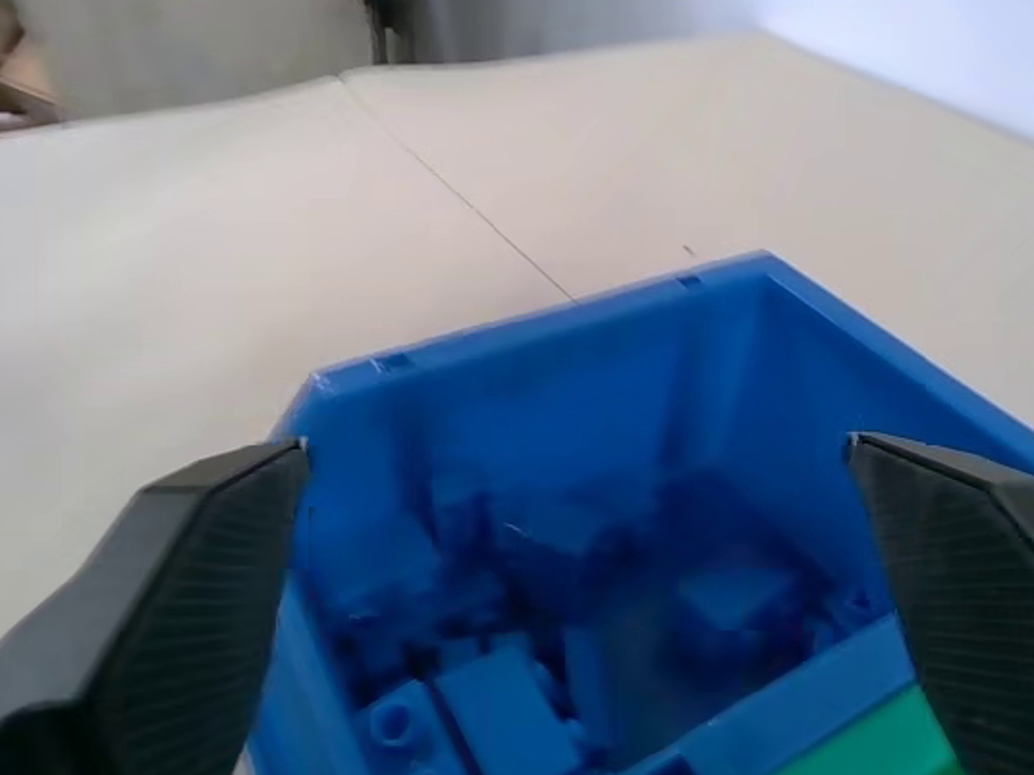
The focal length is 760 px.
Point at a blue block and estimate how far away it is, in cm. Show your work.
Pixel: (523, 750)
Endpoints: (470, 749), (551, 708)
Span in pixels = sqrt((551 - 470)^2 + (749 - 708)^2) = 91 px
Actual span: about 1.9 cm
Distance = focal length * actual span / span in pixels = 760 * 1.9 / 91 = 15.9 cm
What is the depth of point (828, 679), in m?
0.121
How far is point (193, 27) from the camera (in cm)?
85.7
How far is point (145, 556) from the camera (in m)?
0.064
